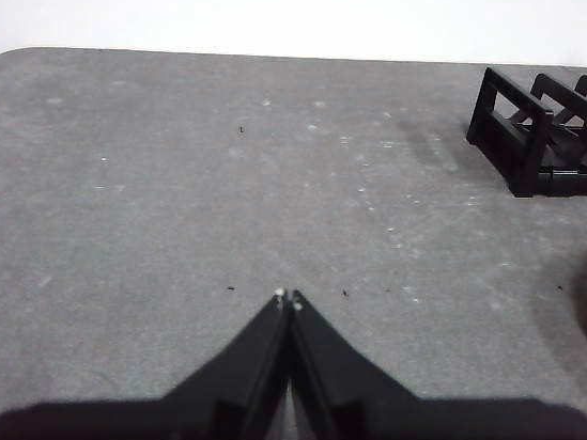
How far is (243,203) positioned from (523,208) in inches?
9.16

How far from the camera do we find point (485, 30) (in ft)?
2.421

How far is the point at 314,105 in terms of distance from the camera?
572 mm

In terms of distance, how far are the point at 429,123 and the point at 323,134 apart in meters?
0.130

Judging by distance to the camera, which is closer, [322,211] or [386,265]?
[386,265]

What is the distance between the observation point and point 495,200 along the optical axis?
1.371ft

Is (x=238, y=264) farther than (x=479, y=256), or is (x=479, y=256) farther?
(x=479, y=256)

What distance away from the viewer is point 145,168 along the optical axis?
42.0 cm

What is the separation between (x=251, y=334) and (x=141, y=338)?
0.610 ft

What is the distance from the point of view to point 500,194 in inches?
16.75

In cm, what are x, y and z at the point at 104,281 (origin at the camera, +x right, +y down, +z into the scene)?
(-11.7, 3.8, 30.2)

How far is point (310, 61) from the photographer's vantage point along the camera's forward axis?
71.5 cm

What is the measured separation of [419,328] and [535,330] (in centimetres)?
7.0

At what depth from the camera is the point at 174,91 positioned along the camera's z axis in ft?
1.898

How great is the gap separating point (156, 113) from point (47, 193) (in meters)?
0.175

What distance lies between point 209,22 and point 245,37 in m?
0.055

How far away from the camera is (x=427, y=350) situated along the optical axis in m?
0.276

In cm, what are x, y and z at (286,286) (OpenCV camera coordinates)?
(-0.5, 4.3, 31.0)

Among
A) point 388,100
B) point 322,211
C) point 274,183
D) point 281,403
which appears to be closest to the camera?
point 281,403

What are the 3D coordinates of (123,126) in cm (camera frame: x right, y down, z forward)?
(-17.2, -9.5, 48.7)

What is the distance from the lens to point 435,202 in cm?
40.8

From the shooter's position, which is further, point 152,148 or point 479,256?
point 152,148

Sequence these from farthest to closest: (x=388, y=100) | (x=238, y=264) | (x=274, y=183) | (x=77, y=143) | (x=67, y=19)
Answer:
1. (x=67, y=19)
2. (x=388, y=100)
3. (x=77, y=143)
4. (x=274, y=183)
5. (x=238, y=264)
